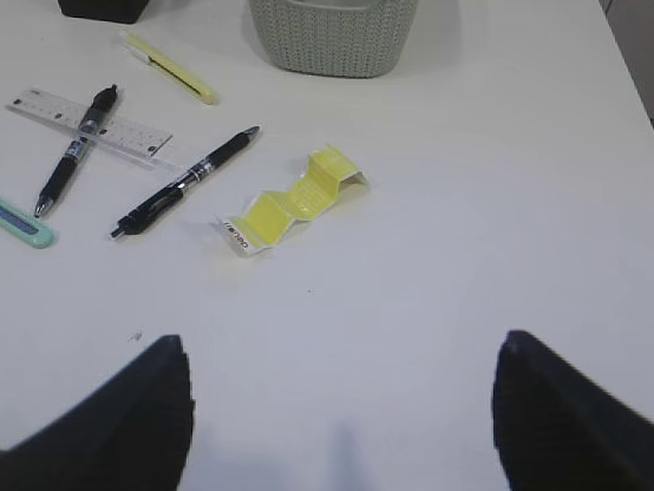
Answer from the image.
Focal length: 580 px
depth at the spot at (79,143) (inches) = 18
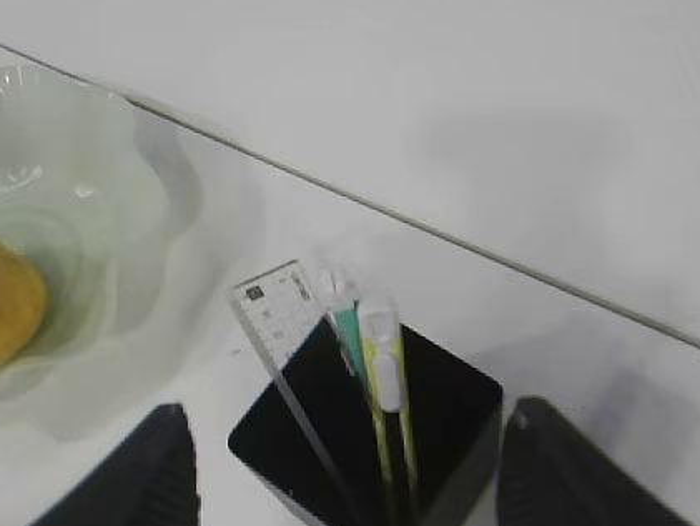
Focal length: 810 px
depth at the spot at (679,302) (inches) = 16
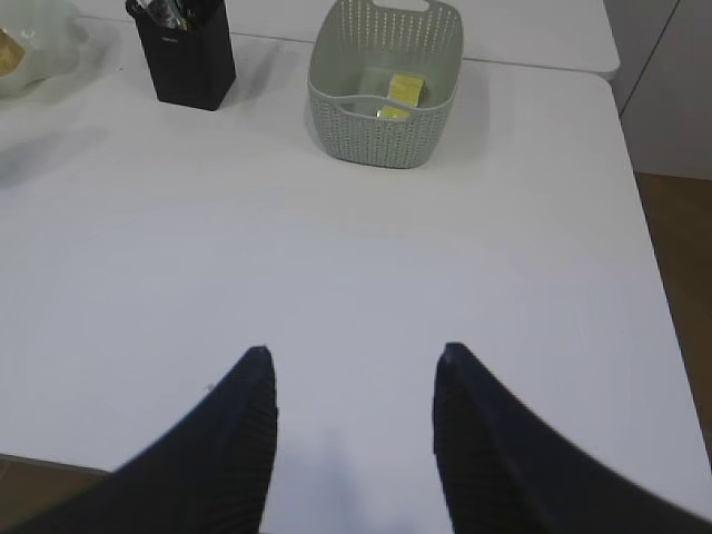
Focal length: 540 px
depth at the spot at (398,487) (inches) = 16
